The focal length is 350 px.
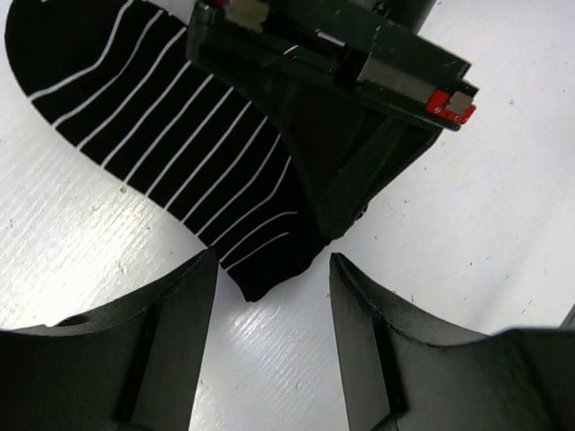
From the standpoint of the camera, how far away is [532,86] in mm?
234

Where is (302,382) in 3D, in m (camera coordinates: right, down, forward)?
(0.009, 0.096, 0.204)

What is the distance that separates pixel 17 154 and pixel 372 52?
166 mm

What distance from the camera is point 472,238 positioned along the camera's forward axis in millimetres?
228

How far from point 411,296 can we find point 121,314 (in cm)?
18.3

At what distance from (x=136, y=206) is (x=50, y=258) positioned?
4.7 centimetres

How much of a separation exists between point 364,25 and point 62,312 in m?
0.18

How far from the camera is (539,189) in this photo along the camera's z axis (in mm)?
239

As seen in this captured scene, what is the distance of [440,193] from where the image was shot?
221 mm

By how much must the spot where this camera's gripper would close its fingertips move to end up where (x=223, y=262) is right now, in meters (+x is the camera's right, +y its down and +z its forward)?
(-0.028, 0.006, 0.039)

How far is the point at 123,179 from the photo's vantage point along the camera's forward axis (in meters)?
0.17

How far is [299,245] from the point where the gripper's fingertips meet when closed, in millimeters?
49

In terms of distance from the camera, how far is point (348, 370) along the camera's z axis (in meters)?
0.10

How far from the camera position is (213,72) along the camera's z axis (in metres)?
0.11

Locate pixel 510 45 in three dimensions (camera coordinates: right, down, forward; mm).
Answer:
(148, -114, 229)

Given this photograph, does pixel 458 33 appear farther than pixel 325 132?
Yes

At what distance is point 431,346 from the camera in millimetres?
45

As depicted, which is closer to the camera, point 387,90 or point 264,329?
point 387,90

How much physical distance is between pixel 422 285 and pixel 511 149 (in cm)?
11.0

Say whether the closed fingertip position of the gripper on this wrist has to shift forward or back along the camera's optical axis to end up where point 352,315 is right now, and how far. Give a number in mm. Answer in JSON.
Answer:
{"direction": "back", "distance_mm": 52}

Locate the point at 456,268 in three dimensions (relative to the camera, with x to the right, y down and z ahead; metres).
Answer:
(0.110, 0.032, 0.226)

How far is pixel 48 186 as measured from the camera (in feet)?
0.55

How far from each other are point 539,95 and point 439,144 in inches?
3.37

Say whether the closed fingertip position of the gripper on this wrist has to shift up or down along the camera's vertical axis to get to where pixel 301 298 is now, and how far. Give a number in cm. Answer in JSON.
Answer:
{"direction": "down", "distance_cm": 2.9}

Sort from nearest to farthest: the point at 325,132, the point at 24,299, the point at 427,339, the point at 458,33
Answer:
1. the point at 427,339
2. the point at 325,132
3. the point at 24,299
4. the point at 458,33

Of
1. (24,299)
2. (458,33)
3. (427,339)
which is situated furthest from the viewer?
(458,33)

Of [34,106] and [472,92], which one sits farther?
[34,106]
